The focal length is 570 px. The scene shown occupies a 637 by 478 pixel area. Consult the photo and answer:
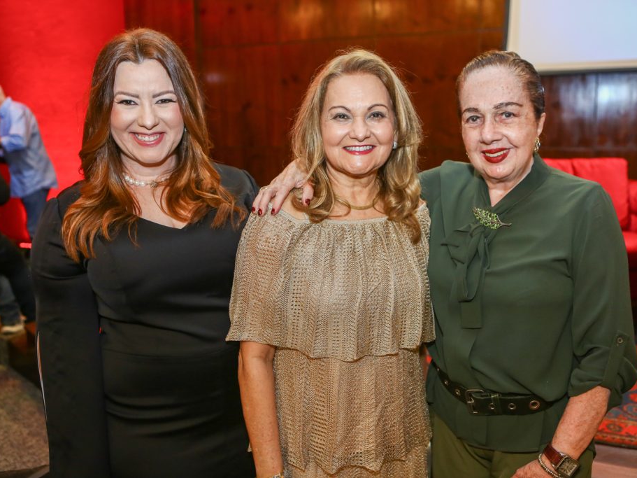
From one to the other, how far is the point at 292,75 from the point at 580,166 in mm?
3380

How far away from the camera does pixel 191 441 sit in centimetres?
159

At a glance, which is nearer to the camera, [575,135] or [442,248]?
[442,248]

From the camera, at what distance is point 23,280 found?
4.07 m

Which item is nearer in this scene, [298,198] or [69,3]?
[298,198]

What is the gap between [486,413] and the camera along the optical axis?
145 centimetres

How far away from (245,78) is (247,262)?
19.3ft

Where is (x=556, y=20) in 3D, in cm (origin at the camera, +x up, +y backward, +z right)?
(203, -529, 222)

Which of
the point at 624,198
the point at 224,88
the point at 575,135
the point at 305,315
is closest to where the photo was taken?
the point at 305,315

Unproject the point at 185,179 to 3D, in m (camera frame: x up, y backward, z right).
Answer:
(0.17, -1.63, -0.38)

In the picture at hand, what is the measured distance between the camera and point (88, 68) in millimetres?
6127

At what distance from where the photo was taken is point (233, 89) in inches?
277

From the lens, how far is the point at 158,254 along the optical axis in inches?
59.4

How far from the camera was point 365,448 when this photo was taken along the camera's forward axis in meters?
1.46

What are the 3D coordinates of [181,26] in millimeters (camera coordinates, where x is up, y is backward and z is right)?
(2634, -7145, -1702)

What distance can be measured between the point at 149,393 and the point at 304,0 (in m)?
5.70

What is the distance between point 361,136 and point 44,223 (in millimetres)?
860

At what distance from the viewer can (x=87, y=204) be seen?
1506mm

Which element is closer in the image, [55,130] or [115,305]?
[115,305]

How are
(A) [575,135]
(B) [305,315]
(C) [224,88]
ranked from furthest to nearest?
(C) [224,88], (A) [575,135], (B) [305,315]

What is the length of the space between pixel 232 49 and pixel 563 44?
373 centimetres

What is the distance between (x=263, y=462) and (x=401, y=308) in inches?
20.9

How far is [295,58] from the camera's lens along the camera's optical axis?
6.56 m
